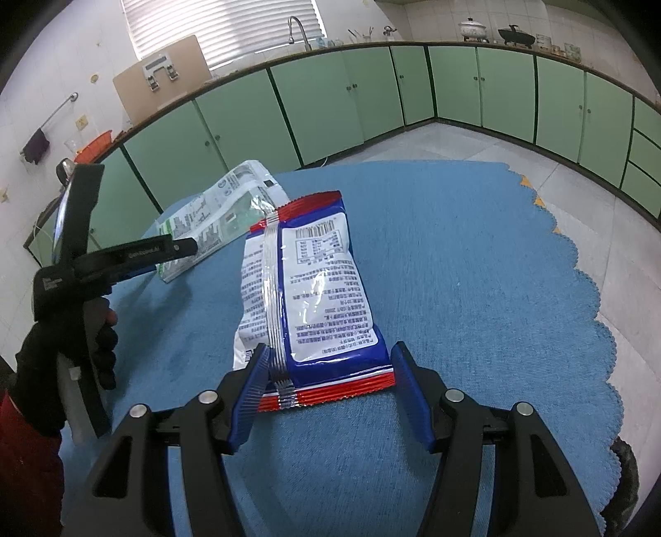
- Tell me which of the point at (518, 392) and the point at (255, 137) sits nearer to the lens. Answer in a sentence.
- Of the two, the point at (518, 392) and the point at (255, 137), the one nearest the camera is the point at (518, 392).
- If I'm looking through this camera, how far away is the point at (223, 258)? Answer in a sentence.
- The camera sees the point at (223, 258) at a depth of 22.0 centimetres.
- Estimate, in the real 3D scene, the distance from the point at (223, 258) to the point at (478, 414). Answer in a sentence.
- Measured in 3D, the distance from the point at (223, 258) to the point at (478, 414) is 22.4 centimetres.
- For this image, determine the depth of the point at (478, 414). Answer in a sentence.
- In this image, the depth of the point at (478, 414) is roughly 6.2 centimetres.
- Checking: how far is the point at (281, 172) from my camera right now? Answer in a sentence.
- Along the camera's viewing axis, the point at (281, 172) is 143.3 centimetres out.
- How far away from the viewer does the point at (186, 174) sit? Answer in a sentence.
- The point at (186, 174) appears at a camera distance of 112.4 centimetres.
- In this picture, how far from the camera is the point at (204, 93)? Answer in a sentence.
- The picture puts the point at (204, 93) at a depth of 91.4 centimetres.
